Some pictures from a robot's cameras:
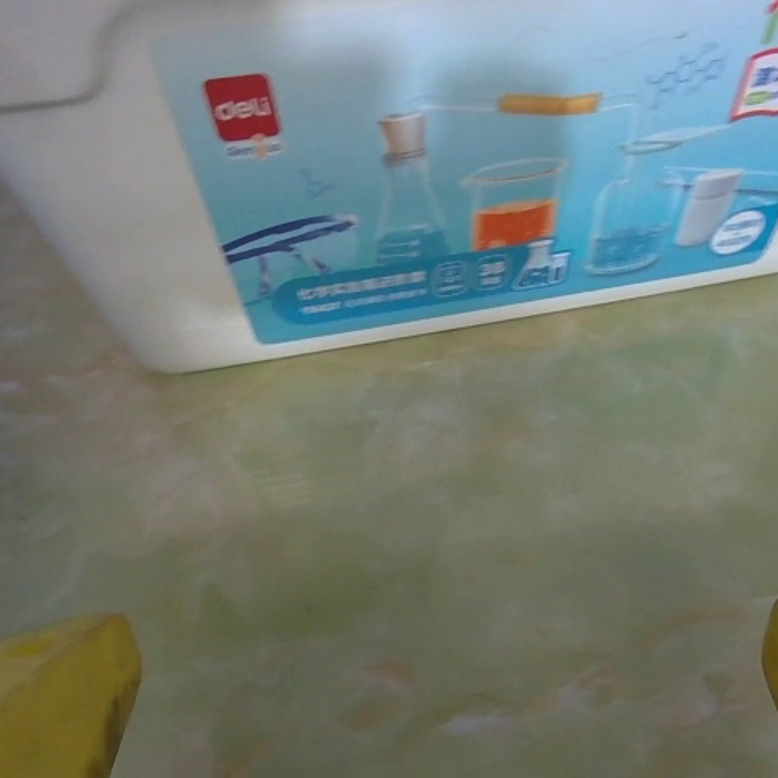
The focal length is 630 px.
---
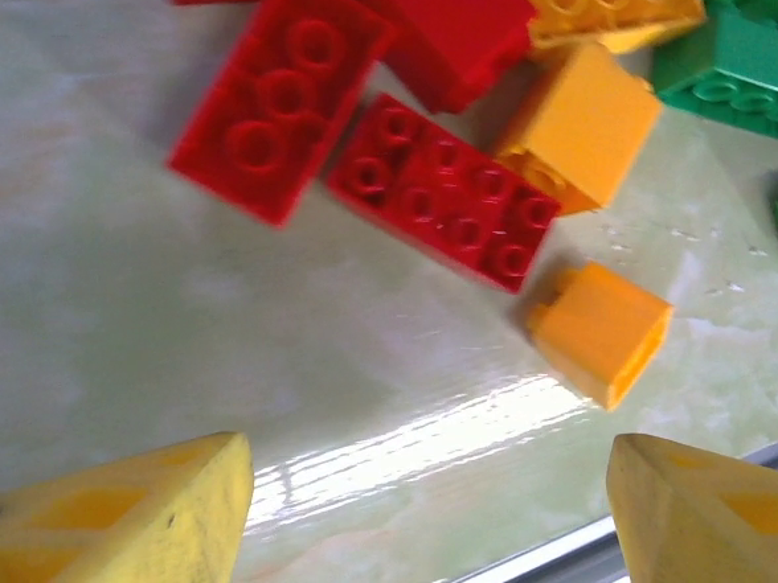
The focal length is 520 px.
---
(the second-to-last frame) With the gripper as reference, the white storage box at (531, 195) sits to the right.
